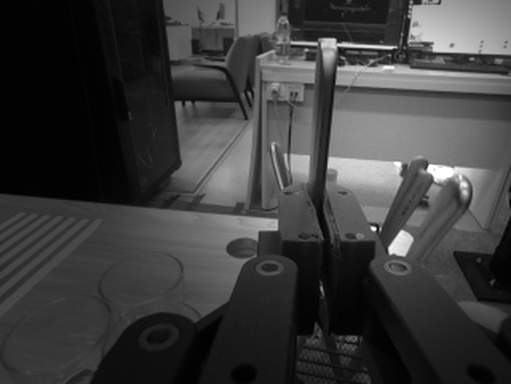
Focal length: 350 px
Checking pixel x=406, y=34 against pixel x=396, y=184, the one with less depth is pixel x=406, y=34.
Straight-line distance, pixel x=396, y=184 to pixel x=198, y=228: 187cm.
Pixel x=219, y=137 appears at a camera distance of 299cm.
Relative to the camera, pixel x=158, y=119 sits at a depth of 197cm.
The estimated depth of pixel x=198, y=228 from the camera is 55cm.
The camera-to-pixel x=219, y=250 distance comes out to 50cm.
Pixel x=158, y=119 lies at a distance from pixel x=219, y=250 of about 162cm.
